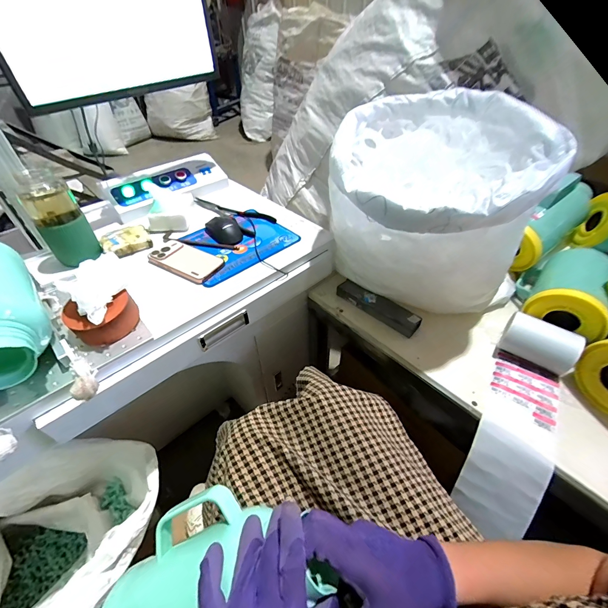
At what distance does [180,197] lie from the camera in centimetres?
80.7

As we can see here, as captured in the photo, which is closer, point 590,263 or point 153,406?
point 590,263

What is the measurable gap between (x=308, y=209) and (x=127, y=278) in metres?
0.605

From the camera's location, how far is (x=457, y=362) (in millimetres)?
613

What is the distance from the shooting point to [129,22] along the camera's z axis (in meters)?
0.717

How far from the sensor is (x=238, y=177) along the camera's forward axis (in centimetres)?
256.1

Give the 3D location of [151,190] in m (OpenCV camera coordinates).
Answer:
(-0.386, -0.288, 0.785)

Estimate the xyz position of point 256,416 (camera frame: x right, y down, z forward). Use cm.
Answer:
(-8.0, 18.8, 51.7)

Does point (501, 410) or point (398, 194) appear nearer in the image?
point (501, 410)

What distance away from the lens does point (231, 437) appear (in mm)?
490

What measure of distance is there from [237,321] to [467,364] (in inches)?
18.11

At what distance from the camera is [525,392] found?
55.8cm

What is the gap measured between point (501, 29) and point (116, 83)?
0.925 meters

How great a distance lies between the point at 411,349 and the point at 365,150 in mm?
412

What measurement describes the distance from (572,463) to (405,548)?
347 millimetres

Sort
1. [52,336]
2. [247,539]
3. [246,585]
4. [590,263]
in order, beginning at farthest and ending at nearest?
[590,263] → [52,336] → [247,539] → [246,585]

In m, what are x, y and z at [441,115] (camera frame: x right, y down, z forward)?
(0.277, -0.378, 0.623)

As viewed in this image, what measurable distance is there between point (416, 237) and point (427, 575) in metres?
0.408

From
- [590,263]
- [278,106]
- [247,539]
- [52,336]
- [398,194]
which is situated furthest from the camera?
[278,106]

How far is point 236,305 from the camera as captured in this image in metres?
0.623

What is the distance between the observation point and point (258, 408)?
53.0 centimetres

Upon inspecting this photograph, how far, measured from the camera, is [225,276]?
0.620 metres

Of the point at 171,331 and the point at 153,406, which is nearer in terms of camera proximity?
the point at 171,331
